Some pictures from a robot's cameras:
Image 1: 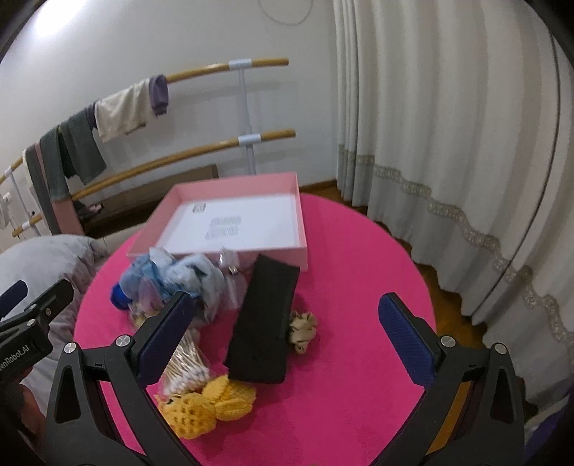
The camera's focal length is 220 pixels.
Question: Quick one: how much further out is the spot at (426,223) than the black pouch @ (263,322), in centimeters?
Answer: approx. 77.2 cm

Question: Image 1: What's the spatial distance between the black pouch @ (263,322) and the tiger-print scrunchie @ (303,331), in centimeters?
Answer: approx. 4.1 cm

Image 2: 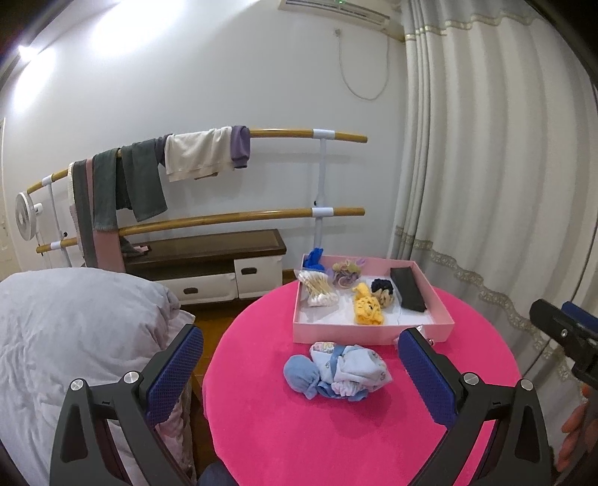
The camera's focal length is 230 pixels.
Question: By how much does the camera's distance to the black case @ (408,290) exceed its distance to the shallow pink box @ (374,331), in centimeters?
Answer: approx. 10.9 cm

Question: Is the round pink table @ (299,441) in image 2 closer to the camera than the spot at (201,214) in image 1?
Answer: yes

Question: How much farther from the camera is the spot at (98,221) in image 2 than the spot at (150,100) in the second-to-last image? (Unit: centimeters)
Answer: 14.0 cm

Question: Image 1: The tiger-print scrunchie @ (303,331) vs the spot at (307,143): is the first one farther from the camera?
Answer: no

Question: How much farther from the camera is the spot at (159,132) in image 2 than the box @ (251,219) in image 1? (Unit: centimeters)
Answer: 72.0 cm

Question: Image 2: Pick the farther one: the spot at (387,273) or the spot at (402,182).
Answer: the spot at (402,182)

